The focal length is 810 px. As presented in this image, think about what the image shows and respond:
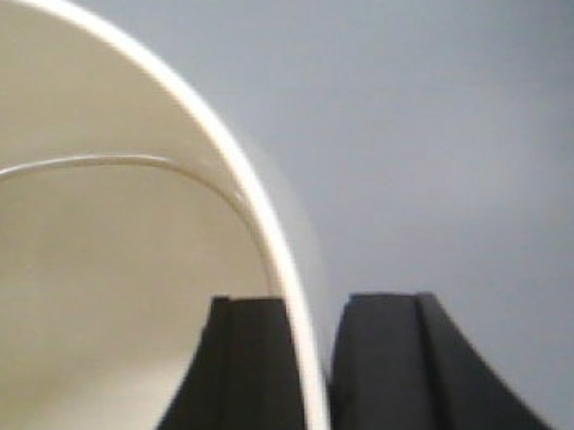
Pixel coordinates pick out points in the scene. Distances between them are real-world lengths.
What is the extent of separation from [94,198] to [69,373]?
0.142 ft

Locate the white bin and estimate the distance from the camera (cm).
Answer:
(46, 309), 20.8 cm

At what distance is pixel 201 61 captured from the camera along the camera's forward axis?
1.51 meters

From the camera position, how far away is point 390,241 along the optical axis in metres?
1.24

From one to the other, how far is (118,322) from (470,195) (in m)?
1.12

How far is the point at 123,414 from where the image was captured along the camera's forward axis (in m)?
0.21

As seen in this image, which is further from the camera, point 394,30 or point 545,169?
point 394,30

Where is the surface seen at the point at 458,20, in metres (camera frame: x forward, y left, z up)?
(1.518, -0.330, 0.374)

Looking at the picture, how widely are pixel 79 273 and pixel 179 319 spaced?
0.03 metres

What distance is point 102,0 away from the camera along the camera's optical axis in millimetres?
1633

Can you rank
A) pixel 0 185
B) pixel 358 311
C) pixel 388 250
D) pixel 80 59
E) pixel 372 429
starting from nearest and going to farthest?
1. pixel 372 429
2. pixel 358 311
3. pixel 80 59
4. pixel 0 185
5. pixel 388 250

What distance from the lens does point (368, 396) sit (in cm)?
10.0

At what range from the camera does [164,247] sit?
0.20m

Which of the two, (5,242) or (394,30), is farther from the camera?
(394,30)

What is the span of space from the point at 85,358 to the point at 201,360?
0.11 m

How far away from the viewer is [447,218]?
1254 mm

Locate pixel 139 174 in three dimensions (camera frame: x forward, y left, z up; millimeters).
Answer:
(199, 36, 10)

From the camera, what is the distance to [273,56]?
150.4 cm
